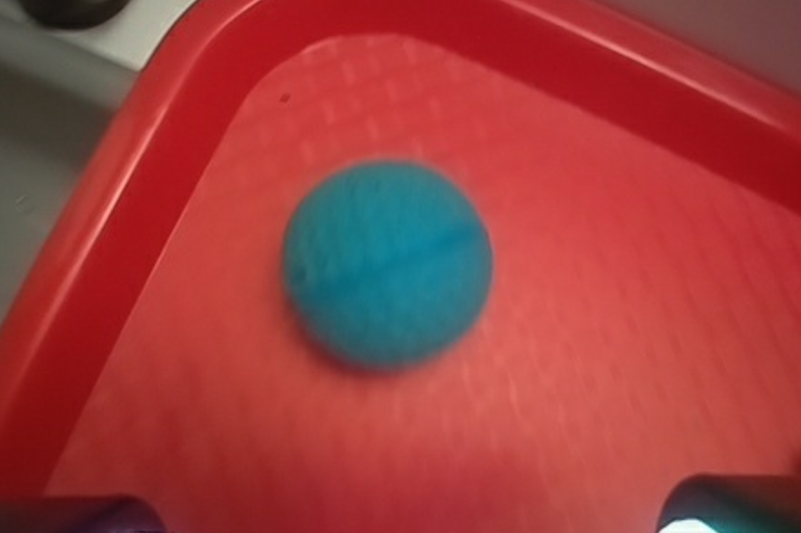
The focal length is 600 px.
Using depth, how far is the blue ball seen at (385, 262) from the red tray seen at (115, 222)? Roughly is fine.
The estimated distance from the red tray to the blue ball is 6cm.
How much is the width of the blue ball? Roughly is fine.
The physical width of the blue ball comes out to 4cm.
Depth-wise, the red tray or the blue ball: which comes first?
Comparing how far the red tray and the blue ball are from the camera, the nearer is the blue ball.
